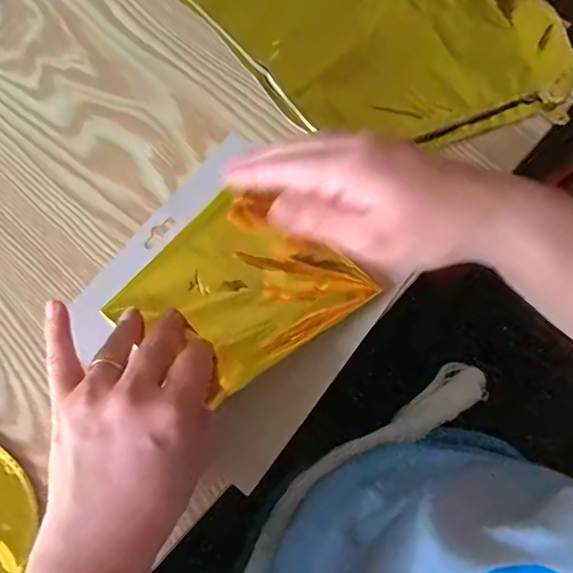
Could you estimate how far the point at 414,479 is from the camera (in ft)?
1.196

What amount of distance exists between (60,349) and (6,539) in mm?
117

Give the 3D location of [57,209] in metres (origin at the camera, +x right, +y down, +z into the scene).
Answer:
(-0.160, -0.053, 0.345)

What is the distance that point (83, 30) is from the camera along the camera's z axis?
15.58 inches

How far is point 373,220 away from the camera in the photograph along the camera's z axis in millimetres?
251

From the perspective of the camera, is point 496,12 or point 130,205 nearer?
point 130,205

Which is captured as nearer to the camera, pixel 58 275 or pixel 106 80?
pixel 58 275

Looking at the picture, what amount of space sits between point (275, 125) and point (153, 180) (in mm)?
98

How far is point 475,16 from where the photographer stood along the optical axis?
416mm

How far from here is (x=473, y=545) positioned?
0.236 meters

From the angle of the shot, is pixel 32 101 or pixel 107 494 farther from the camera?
pixel 32 101

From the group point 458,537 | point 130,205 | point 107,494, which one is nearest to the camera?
point 107,494

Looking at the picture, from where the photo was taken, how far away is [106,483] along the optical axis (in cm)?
22.2

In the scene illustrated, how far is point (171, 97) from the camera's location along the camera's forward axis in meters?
0.382

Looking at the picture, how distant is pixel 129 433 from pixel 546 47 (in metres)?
0.415

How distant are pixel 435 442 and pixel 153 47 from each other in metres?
0.386

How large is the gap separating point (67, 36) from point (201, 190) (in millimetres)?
174

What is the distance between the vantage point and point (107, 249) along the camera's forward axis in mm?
338

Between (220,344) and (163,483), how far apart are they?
0.331ft

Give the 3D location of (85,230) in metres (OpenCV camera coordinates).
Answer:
(-0.139, -0.038, 0.342)

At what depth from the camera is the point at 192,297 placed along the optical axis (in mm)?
322

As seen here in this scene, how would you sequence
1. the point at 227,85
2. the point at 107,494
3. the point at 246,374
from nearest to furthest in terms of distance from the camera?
1. the point at 107,494
2. the point at 246,374
3. the point at 227,85

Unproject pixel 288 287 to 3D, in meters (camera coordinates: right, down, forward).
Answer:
(0.001, 0.001, 0.328)
